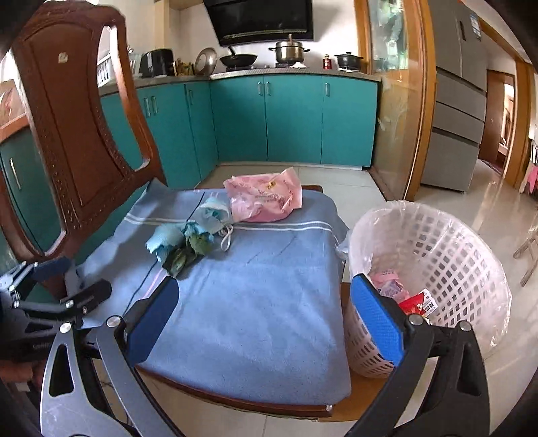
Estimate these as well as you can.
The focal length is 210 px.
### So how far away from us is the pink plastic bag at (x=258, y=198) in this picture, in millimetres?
349

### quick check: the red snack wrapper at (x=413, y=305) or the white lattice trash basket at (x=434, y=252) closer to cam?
red snack wrapper

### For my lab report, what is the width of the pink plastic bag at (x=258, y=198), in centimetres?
8.5

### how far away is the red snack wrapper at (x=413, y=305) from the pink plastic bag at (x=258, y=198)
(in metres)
0.320

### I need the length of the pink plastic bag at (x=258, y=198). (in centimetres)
13.1

